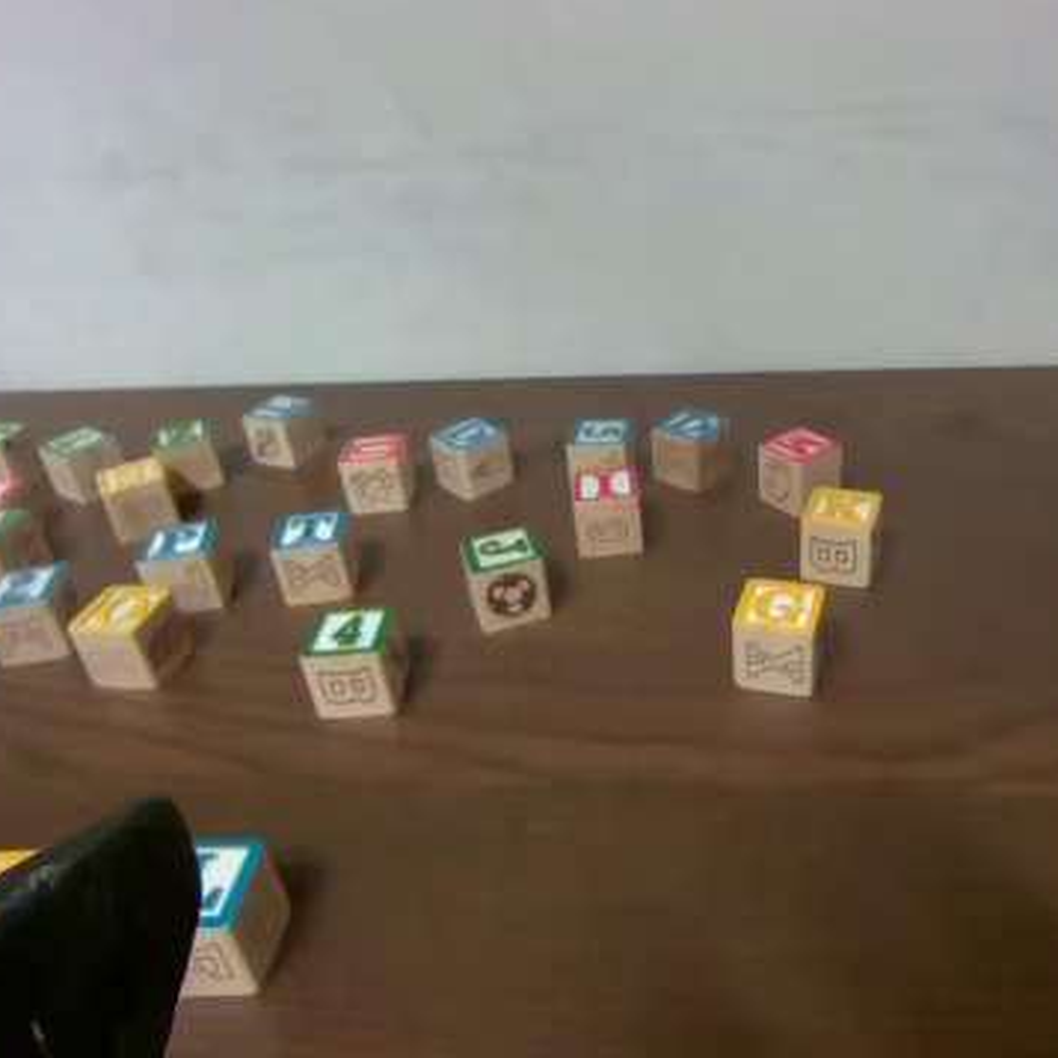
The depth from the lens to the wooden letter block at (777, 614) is 0.346 m.
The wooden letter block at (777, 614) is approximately 0.030 m in width.
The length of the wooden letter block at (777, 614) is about 0.041 m.
